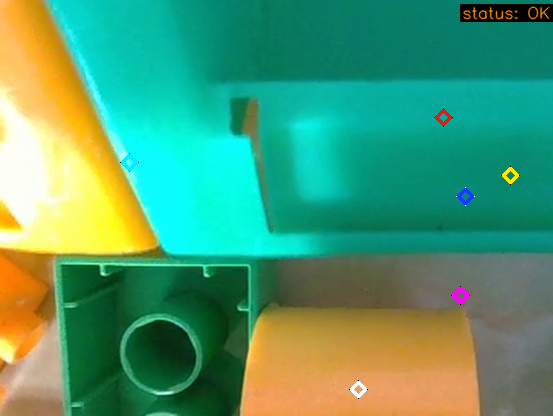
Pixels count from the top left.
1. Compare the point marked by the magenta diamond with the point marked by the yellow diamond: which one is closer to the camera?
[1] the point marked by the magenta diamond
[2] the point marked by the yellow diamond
2
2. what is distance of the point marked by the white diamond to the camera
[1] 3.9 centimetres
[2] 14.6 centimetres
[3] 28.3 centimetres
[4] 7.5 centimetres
4
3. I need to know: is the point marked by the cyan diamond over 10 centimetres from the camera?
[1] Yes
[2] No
2
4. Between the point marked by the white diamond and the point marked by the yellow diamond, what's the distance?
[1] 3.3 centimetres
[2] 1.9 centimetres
1
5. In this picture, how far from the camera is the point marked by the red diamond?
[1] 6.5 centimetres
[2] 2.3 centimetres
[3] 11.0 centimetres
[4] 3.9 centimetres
1
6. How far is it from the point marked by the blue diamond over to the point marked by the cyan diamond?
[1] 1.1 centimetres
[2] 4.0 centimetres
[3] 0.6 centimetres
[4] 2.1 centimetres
2
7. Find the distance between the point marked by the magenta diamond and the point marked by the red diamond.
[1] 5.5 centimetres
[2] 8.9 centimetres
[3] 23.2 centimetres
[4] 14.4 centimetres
1
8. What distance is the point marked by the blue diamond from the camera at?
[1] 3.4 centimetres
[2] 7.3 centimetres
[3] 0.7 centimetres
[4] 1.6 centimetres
2
